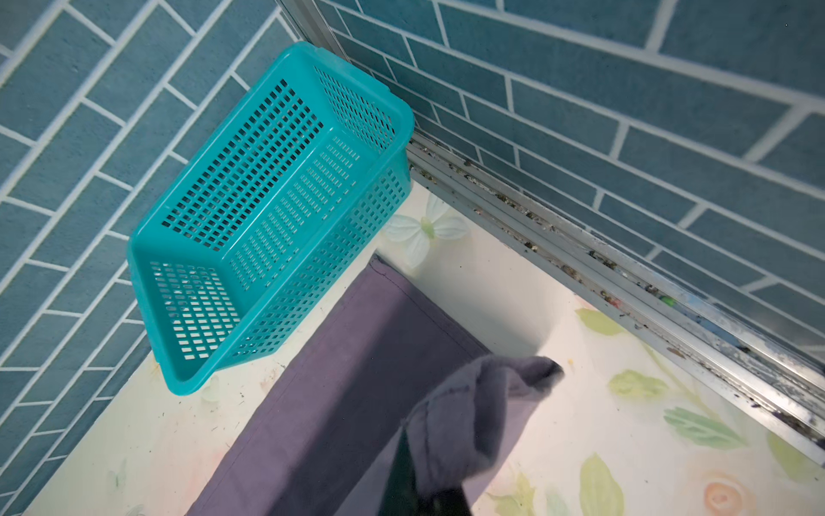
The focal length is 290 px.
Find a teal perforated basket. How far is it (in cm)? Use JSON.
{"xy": [293, 185], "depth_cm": 45.7}
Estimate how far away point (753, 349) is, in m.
0.266
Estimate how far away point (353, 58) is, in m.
0.421
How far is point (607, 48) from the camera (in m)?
0.159
